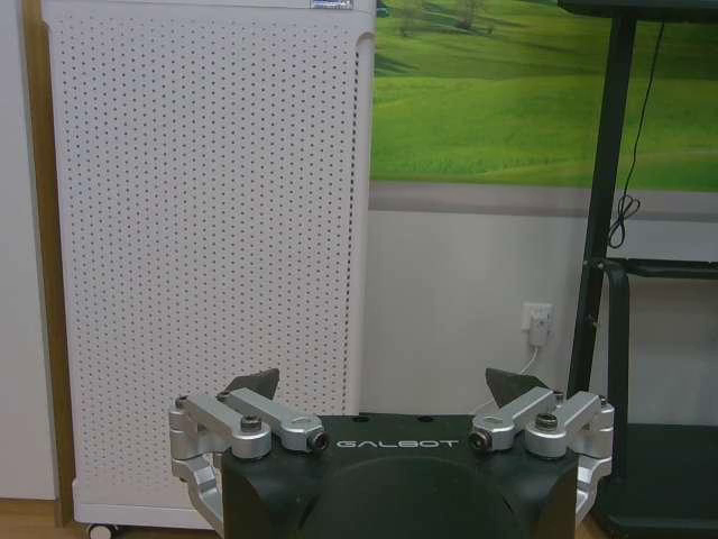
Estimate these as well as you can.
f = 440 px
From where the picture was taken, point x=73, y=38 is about 0.7 metres away.
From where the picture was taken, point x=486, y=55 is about 1.2 metres away.
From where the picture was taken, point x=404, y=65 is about 1.2 metres away.
